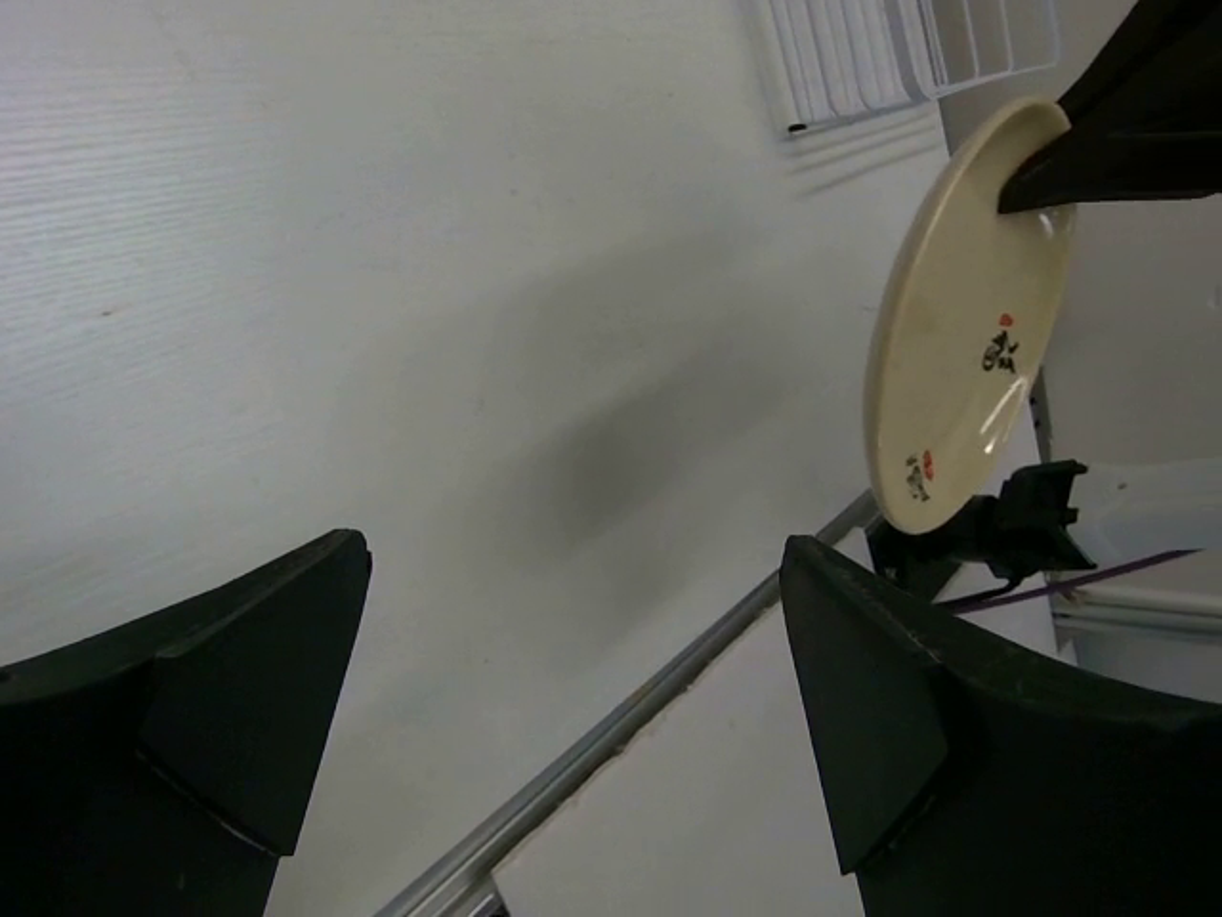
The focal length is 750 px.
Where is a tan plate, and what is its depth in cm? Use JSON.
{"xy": [978, 276], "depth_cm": 28.0}
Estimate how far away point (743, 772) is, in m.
0.52
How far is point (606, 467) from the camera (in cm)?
45.5
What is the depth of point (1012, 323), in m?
0.30
